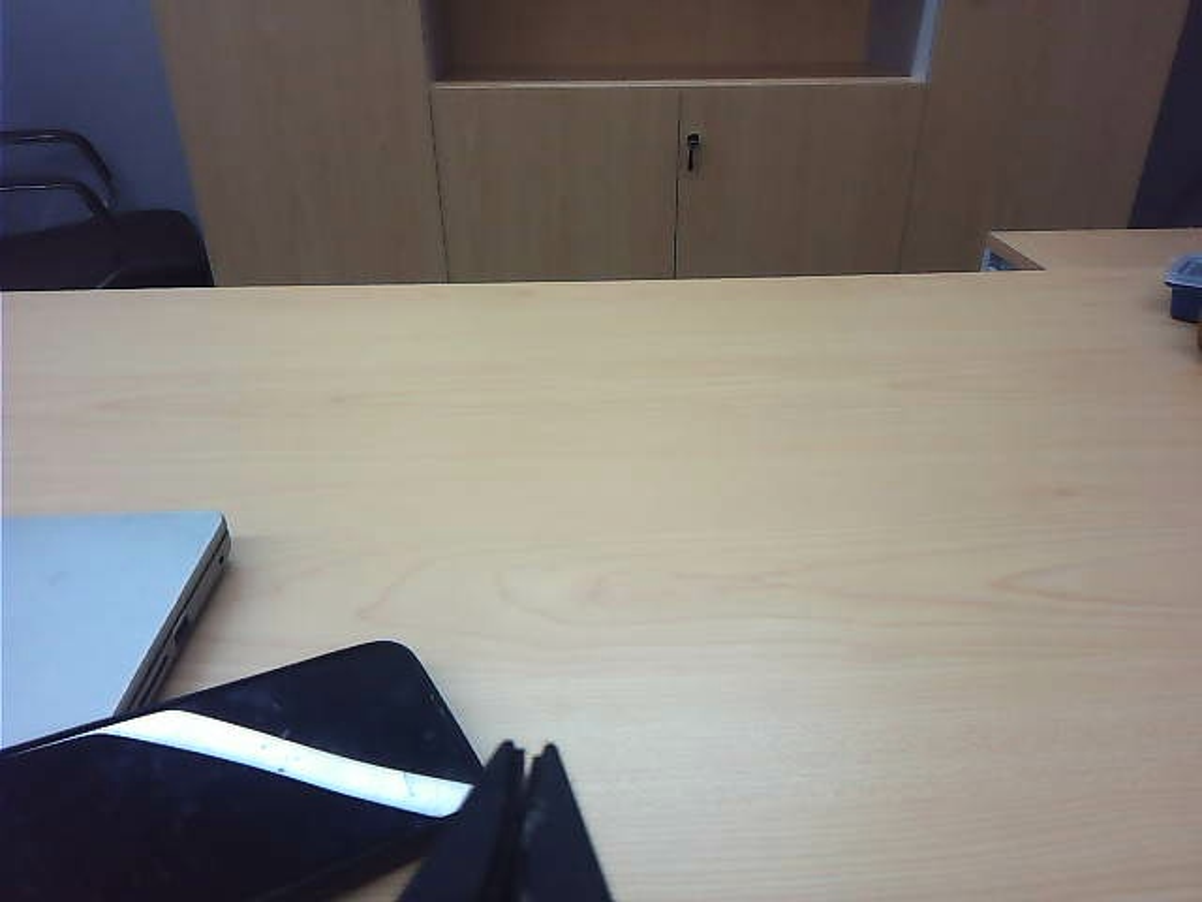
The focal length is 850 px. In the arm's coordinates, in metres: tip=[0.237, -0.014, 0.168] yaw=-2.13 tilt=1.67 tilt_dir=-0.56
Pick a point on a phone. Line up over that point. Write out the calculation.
Phone: at (224, 782)
Going straight down, the gripper lands: below the image
Offset right in the image: about -0.105 m
Offset up in the image: about 0.110 m
Image right, in the arm's axes = (cos(yaw), sin(yaw)) = (cos(-2.13), sin(-2.13)) = (-0.531, -0.848)
Image up, in the arm's axes = (-sin(yaw), cos(yaw)) = (0.848, -0.531)
Move = offset right * image right + offset up * image up = -0.105 * (-0.531, -0.848) + 0.110 * (0.848, -0.531) = (0.149, 0.031) m
Goal = tip + move = (0.237, -0.014) + (0.149, 0.031) = (0.386, 0.017) m
Length of the move = sqrt(0.149^2 + 0.031^2) = 0.152 m
Lined up before moving (within 0.02 m)? 0.152 >= 0.02, so no
